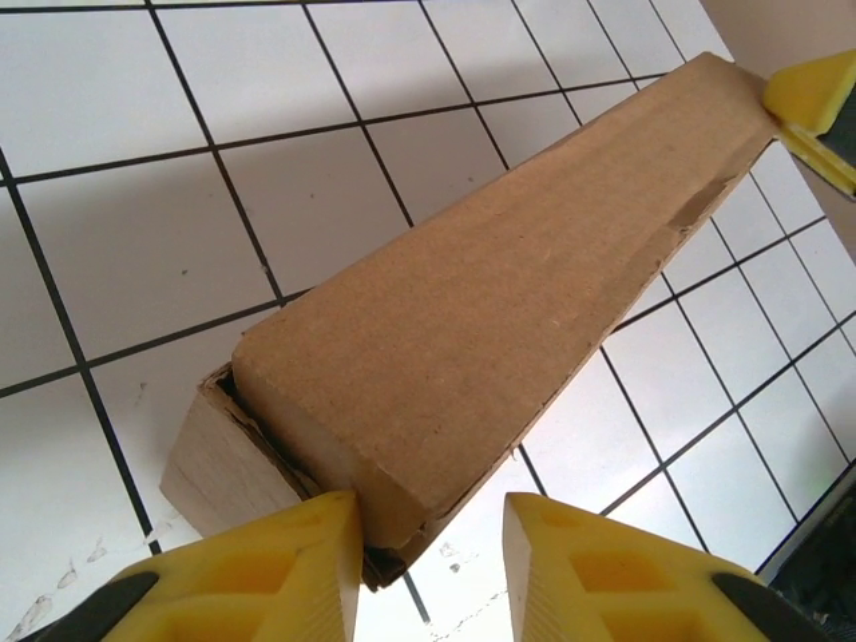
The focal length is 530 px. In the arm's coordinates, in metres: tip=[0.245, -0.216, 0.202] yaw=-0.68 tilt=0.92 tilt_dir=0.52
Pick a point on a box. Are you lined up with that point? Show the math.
Box: pixel (399, 380)
Spot straight below the gripper: (433, 516)
Error right in the image ≈ -0.007 m
Error up in the image ≈ 0.024 m
Image right, in the arm's axes = (cos(yaw), sin(yaw)) = (cos(-0.68), sin(-0.68)) = (0.778, -0.629)
Image up, in the arm's axes = (-sin(yaw), cos(yaw)) = (0.629, 0.778)
Move = error right · image right + error up · image up = -0.007 · (0.778, -0.629) + 0.024 · (0.629, 0.778) = (0.010, 0.023) m
Goal = tip + move = (0.245, -0.216) + (0.010, 0.023) = (0.255, -0.193) m
Distance to move = √(0.010² + 0.023²) = 0.025 m
Lined up (within 0.02 m)? 0.025 ≥ 0.02, so no
